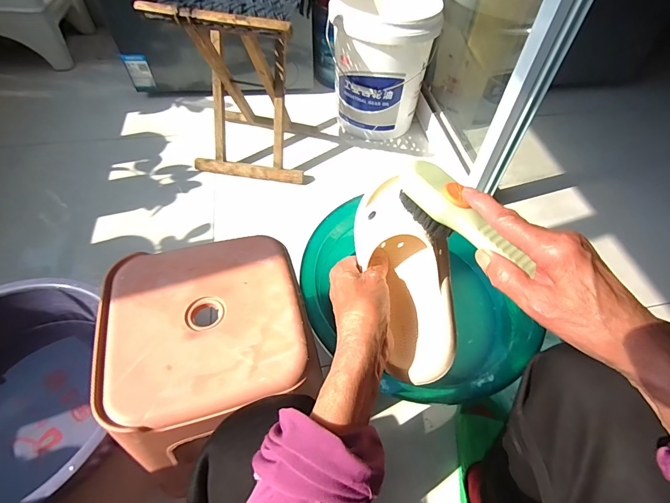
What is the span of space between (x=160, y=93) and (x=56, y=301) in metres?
0.89

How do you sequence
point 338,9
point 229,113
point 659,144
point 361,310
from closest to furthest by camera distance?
point 361,310 → point 338,9 → point 229,113 → point 659,144

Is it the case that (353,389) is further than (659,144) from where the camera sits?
No

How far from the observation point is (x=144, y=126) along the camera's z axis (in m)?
1.21

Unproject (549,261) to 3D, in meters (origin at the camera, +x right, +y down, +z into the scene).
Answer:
(0.136, 0.006, 0.220)

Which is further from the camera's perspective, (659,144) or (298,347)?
(659,144)

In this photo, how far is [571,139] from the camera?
2.01 meters

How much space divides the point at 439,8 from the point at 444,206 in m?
0.97

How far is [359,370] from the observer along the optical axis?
26.1 centimetres

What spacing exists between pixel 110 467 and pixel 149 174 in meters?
0.74

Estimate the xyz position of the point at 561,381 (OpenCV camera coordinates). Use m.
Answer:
(0.213, 0.121, 0.326)

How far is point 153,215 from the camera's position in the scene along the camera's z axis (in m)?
0.97

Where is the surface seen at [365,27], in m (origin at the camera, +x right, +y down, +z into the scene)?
(0.082, -0.577, 0.930)

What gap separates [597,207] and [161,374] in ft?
7.69

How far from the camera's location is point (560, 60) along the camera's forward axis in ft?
2.20

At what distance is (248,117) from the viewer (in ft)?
3.84

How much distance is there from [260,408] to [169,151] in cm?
103.7

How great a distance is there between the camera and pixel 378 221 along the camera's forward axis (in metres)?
0.34

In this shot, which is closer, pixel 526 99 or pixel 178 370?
pixel 178 370

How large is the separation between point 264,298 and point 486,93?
38.69 inches

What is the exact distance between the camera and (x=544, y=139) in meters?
2.07

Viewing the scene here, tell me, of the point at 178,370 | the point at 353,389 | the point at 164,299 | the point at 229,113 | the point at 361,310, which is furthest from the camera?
the point at 229,113

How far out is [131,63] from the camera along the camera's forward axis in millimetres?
1190
